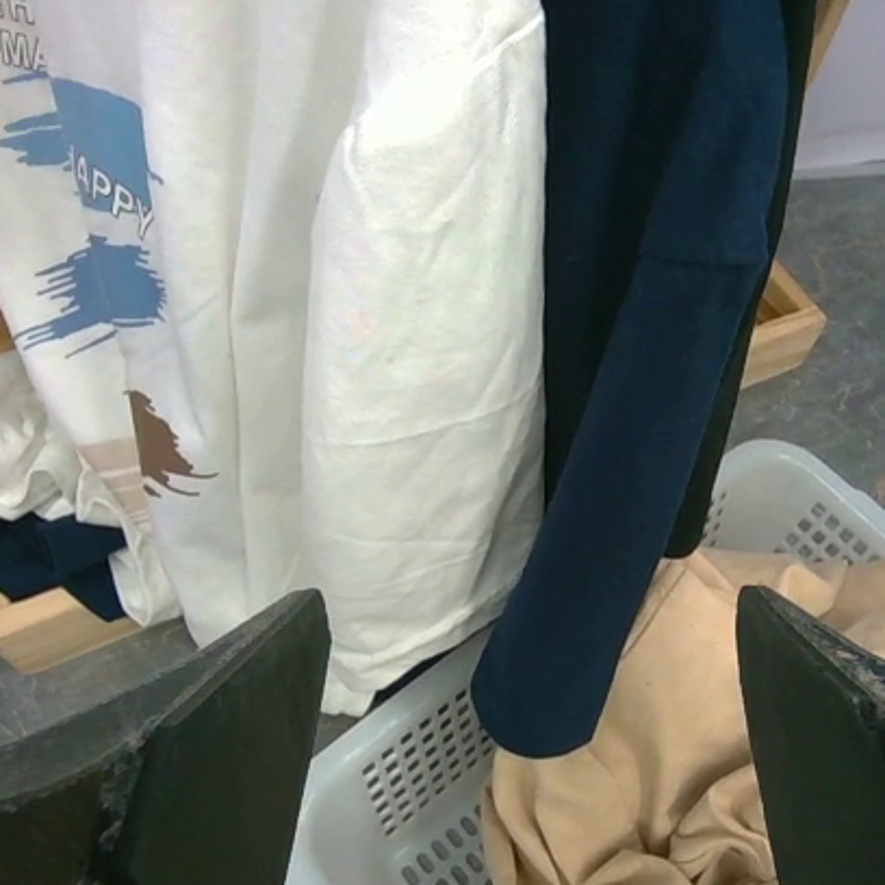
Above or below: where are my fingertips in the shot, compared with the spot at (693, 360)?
Below.
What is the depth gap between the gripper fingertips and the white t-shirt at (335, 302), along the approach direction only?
Roughly 7.0 centimetres.
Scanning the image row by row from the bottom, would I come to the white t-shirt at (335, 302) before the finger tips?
Nope.
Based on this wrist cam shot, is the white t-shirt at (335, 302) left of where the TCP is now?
Yep.
